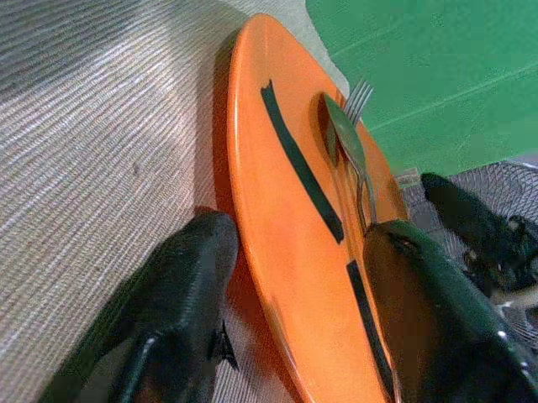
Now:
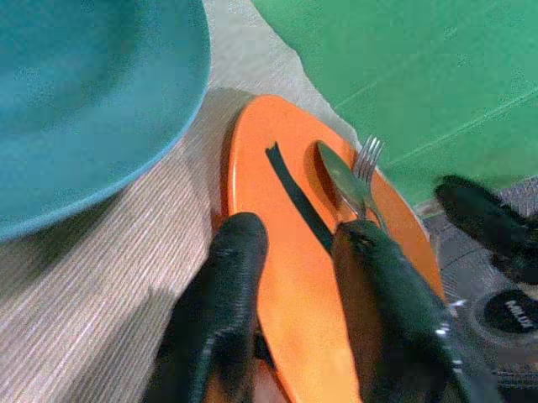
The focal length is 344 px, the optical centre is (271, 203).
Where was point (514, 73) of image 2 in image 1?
[516, 40]
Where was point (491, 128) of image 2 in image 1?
[482, 98]
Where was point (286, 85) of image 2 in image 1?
[288, 14]
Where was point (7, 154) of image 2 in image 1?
out of view
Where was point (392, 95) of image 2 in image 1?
[392, 49]
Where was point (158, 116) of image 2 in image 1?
out of view
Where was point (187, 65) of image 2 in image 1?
out of view
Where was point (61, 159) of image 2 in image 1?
out of view
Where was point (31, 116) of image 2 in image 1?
out of view
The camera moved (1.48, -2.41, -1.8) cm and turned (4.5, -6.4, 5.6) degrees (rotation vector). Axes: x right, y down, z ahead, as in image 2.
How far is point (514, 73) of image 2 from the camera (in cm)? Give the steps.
Match in image 1: (516, 40)
Lens distortion: small
Corrected for the turn = (516, 40) rotated by (-4.5, 6.4, -5.6) degrees = (551, 34)
Parallax in y = 34 - 73 = -39 px
Pixels from centre = 34 - 203 = -169 px
Depth = (focal length * move down - pixels from centre * move ahead) / parallax = (344 * (-2.41) - (-169) * (-1.8)) / (-39) = (-829.04 - 304.2) / (-39) = -1133.24 / (-39) = 29.1 cm
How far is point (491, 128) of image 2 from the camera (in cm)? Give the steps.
Match in image 1: (482, 98)
Lens distortion: small
Corrected for the turn = (482, 98) rotated by (-4.5, 6.4, -5.6) degrees = (522, 97)
Parallax in x = 522 - 491 = 31 px
Pixels from centre = 522 - 271 = 251 px
Depth = (focal length * move right - pixels from centre * move ahead) / parallax = (344 * 1.48 - 251 * (-1.8)) / 31 = (509.12 - (-451.8)) / 31 = 960.92 / 31 = 31.0 cm
